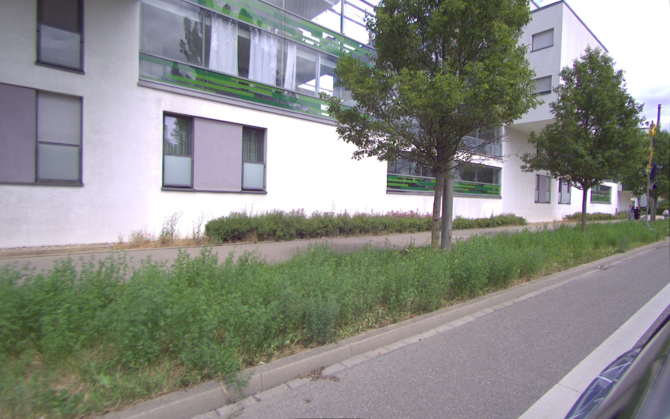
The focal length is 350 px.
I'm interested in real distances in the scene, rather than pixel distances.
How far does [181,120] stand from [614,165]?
16.1 metres

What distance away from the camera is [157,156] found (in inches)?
408

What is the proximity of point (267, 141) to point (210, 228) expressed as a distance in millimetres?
3989

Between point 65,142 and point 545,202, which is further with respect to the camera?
point 545,202

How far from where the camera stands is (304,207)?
13827 millimetres

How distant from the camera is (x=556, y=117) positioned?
45.8 feet

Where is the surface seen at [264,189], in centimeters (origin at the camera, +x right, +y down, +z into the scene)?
(-243, -59, 1283)

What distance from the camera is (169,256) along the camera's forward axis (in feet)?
26.3

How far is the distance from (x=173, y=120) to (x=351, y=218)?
7.02 m

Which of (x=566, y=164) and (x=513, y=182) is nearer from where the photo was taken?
(x=566, y=164)

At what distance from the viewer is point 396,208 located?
17.4m

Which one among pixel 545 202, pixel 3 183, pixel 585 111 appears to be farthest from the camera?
pixel 545 202

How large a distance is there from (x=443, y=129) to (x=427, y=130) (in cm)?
92

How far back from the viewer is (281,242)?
11042 millimetres

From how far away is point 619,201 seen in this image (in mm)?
45698

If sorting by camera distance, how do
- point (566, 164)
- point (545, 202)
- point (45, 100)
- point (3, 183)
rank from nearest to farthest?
point (3, 183)
point (45, 100)
point (566, 164)
point (545, 202)

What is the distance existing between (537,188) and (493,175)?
4.55 m

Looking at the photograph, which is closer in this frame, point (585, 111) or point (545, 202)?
point (585, 111)

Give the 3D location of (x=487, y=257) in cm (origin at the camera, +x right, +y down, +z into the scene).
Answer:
(281, 90, 621)

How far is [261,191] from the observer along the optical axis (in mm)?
12519

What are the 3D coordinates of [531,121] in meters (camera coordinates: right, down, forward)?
(13.62, -5.48, 23.45)

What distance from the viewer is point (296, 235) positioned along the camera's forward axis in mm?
11907

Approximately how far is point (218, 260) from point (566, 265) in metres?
8.36
